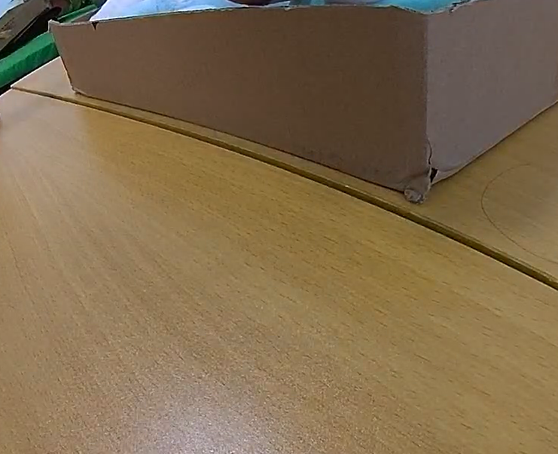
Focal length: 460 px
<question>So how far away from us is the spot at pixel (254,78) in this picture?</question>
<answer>About 0.223 meters.</answer>
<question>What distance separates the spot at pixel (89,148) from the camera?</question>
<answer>About 0.322 meters.</answer>
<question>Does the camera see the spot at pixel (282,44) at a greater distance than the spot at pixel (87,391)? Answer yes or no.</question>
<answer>Yes.</answer>
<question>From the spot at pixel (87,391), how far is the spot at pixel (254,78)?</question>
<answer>About 0.156 meters.</answer>
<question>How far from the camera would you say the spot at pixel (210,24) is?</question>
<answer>About 0.220 meters.</answer>
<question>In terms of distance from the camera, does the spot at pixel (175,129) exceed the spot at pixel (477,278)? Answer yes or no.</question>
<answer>Yes.</answer>
